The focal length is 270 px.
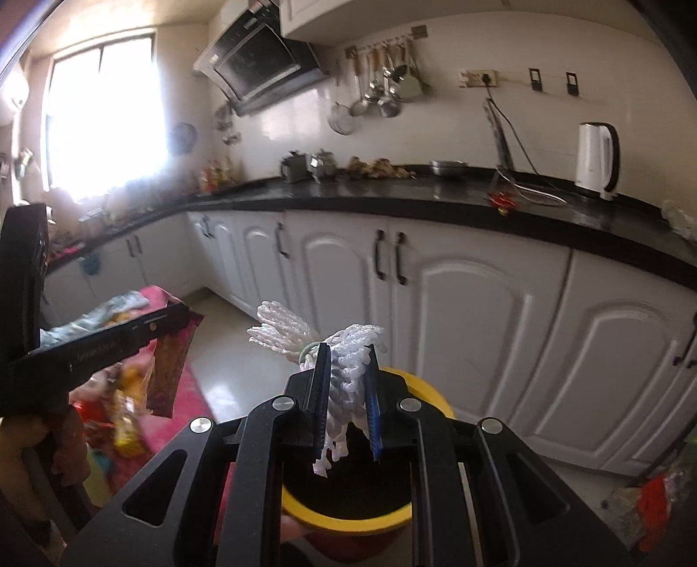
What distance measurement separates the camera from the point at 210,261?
1.548 meters

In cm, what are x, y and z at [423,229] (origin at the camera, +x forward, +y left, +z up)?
(53.8, -16.3, 12.1)

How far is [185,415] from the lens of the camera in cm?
29.1

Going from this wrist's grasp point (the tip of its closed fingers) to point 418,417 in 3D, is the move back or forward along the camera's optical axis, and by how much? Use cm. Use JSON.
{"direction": "back", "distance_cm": 5.8}

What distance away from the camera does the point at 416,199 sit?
1.637 feet

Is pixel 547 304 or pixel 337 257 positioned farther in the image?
pixel 337 257

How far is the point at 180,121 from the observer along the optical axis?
171.0 centimetres

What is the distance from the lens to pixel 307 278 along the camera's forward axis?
2.936 ft

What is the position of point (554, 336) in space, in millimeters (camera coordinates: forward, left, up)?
(416, -424, -101)

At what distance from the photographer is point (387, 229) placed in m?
0.600

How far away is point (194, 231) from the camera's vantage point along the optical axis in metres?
1.566

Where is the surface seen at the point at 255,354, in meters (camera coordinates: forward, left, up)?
(1.275, 0.460, -0.345)

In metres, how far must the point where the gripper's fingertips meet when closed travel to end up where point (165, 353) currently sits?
0.136

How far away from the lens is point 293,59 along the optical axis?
0.982m

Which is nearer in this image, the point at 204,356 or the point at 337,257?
the point at 337,257

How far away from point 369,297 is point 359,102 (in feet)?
3.087

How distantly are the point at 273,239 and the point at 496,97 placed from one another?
3.293 ft

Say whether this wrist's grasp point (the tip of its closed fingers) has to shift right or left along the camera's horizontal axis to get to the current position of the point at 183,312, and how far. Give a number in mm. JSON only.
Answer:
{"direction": "left", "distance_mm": 123}

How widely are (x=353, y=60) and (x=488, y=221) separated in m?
1.121

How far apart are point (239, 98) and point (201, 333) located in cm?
160.1

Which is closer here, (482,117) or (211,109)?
(482,117)

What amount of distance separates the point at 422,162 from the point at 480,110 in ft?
1.136

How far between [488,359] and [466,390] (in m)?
0.136

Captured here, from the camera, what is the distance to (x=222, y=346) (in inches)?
52.99

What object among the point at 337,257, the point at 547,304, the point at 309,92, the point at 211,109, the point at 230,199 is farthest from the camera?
the point at 211,109

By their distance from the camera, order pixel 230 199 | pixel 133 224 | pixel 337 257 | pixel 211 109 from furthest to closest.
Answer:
pixel 211 109, pixel 133 224, pixel 230 199, pixel 337 257

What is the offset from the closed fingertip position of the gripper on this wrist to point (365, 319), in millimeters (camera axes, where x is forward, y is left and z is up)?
(655, -56, -61)
